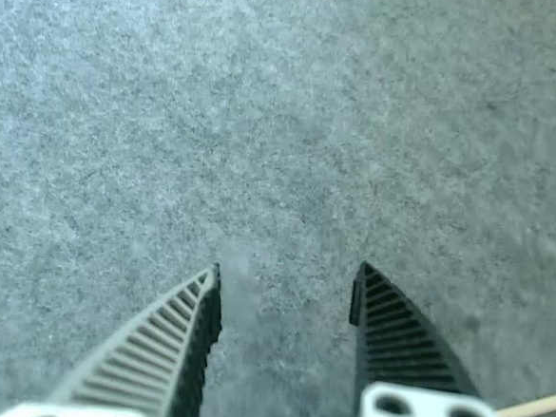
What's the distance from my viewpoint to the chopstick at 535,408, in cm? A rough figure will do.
18
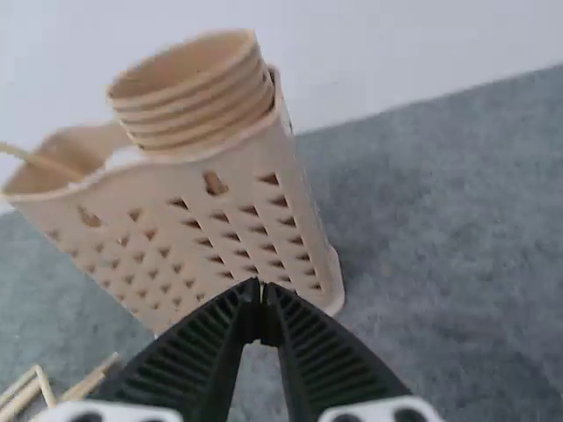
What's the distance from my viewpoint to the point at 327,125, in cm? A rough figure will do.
47
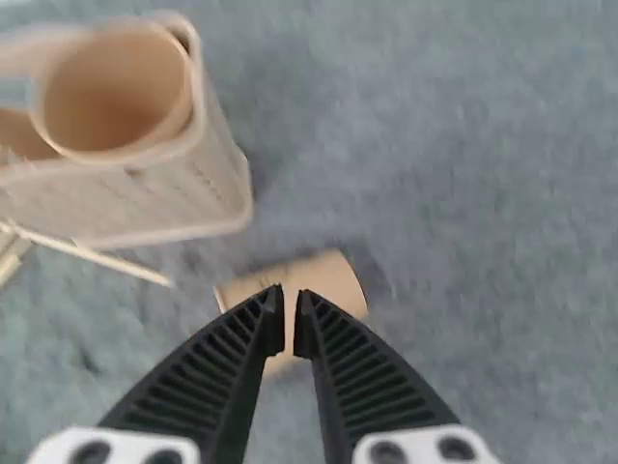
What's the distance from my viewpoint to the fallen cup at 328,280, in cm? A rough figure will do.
28
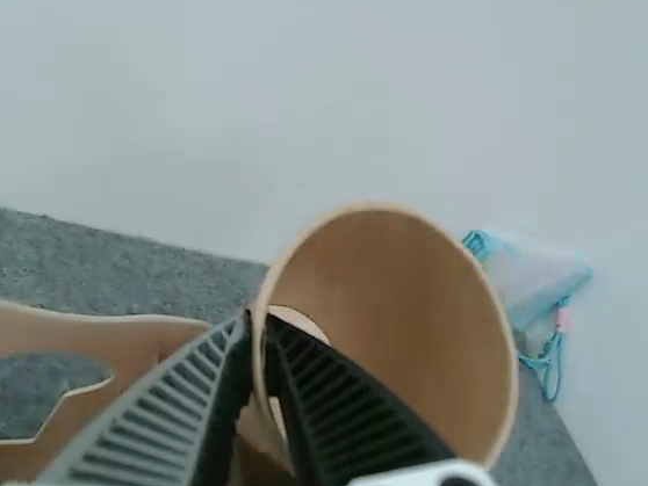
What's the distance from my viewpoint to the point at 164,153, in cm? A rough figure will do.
42
